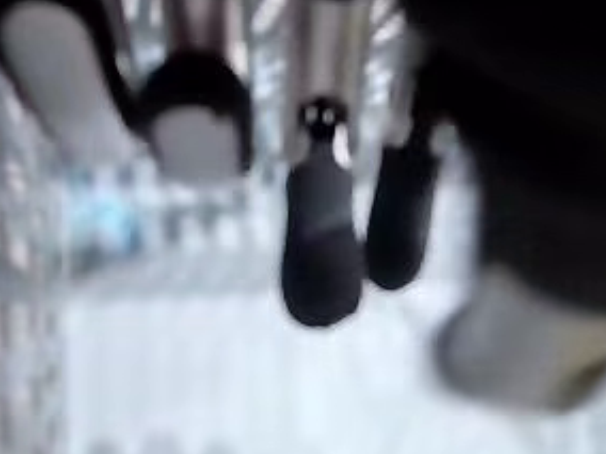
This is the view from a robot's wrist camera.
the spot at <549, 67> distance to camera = 7.5 centimetres
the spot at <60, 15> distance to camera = 9.2 centimetres
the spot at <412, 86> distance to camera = 10.8 centimetres
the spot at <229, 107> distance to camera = 11.3 centimetres
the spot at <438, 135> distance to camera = 12.3 centimetres
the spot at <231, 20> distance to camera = 11.8 centimetres
